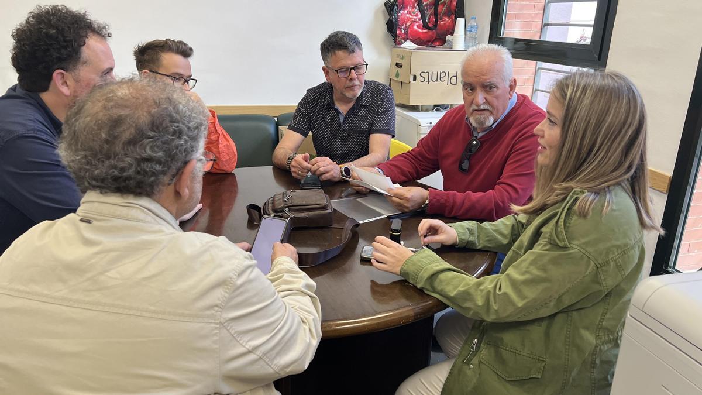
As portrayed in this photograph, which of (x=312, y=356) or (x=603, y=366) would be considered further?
(x=603, y=366)

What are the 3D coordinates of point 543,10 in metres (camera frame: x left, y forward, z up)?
(-1.35, 3.33, 1.31)

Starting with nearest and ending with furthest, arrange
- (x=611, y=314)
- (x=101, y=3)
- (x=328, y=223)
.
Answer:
(x=611, y=314) → (x=328, y=223) → (x=101, y=3)

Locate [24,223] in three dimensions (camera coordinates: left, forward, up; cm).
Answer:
(99, 144, -8)

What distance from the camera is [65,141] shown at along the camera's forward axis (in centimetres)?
88

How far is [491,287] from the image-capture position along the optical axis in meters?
1.15

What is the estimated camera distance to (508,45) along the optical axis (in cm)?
349

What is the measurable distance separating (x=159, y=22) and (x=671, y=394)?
3.37 m

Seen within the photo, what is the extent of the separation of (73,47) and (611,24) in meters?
2.53

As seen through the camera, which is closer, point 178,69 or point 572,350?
point 572,350

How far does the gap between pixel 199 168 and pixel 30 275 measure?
0.35 m

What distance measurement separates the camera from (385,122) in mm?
2592

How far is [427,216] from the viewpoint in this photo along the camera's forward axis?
5.80ft

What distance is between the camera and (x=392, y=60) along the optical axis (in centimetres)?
374

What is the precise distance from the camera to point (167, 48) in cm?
220

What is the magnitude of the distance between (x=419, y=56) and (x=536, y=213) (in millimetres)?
2402

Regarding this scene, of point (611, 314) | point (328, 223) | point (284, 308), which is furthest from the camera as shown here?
point (328, 223)

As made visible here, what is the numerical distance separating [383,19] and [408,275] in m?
2.97

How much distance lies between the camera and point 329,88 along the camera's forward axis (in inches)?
105

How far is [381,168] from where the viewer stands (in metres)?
2.19

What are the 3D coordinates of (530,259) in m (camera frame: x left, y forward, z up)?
(-0.42, 1.11, -0.14)

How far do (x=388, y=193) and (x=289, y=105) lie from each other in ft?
6.90
